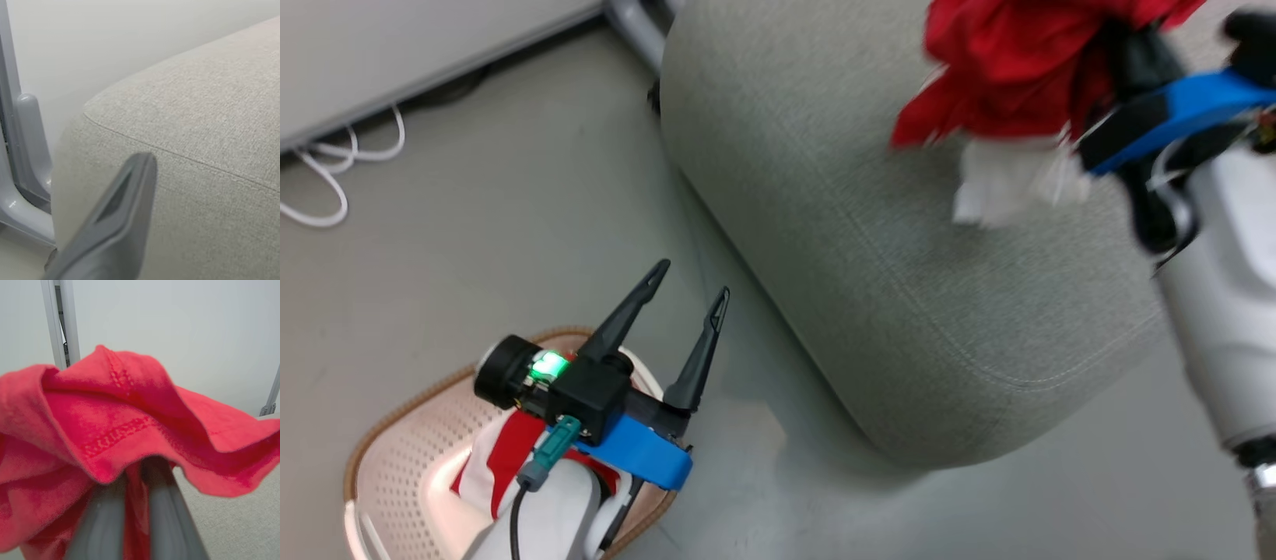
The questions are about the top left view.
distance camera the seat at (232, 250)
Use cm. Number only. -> 33.1
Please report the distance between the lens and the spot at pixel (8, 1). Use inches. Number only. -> 26.9
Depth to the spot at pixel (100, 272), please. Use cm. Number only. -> 7.8
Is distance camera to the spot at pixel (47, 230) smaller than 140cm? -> yes
